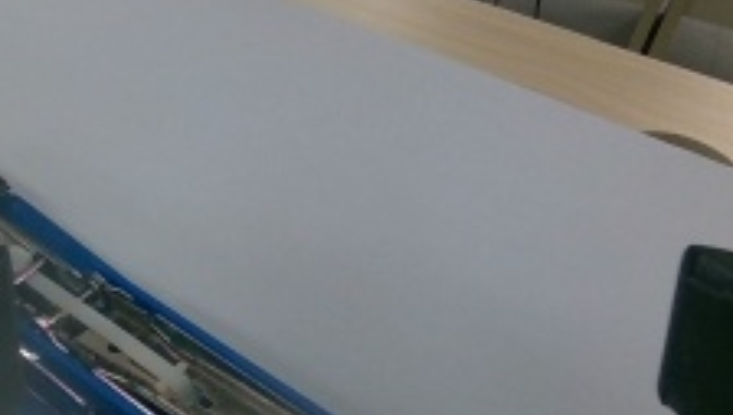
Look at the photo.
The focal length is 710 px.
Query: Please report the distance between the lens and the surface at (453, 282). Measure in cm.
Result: 21.6
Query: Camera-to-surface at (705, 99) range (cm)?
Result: 34.9
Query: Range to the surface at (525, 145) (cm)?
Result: 27.1
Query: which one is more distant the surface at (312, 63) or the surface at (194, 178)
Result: surface at (312, 63)
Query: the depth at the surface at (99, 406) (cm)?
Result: 14.6
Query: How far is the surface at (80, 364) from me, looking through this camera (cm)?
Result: 14.3
